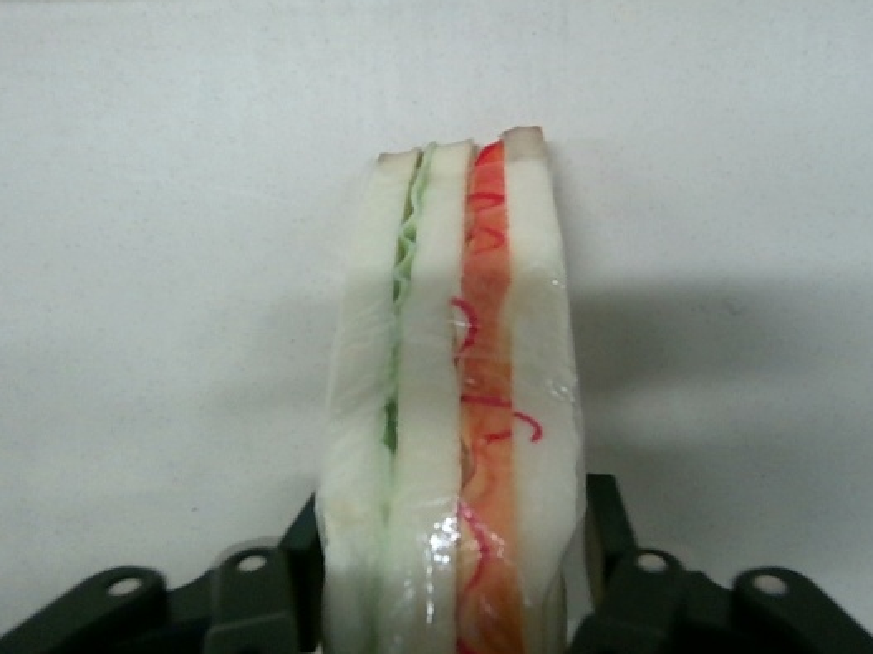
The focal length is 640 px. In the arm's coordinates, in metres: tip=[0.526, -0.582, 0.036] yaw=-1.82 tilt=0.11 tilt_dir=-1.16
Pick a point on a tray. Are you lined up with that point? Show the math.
Tray: at (782, 138)
Where the gripper would land: (473, 500)
Error right in the picture: about 0.094 m
Error up in the picture: about 0.094 m
Picture right, in the arm's axes = (cos(yaw), sin(yaw)) = (cos(-1.82), sin(-1.82)) = (-0.247, -0.969)
Picture up, in the arm's axes = (-sin(yaw), cos(yaw)) = (0.969, -0.247)
Move = error right * picture right + error up * picture up = 0.094 * (-0.247, -0.969) + 0.094 * (0.969, -0.247) = (0.068, -0.114) m
Target = tip + move = (0.526, -0.582) + (0.068, -0.114) = (0.594, -0.696) m
Length of the move = sqrt(0.068^2 + (-0.114)^2) = 0.133 m
Lined up (within 0.02 m)? 0.133 >= 0.02, so no
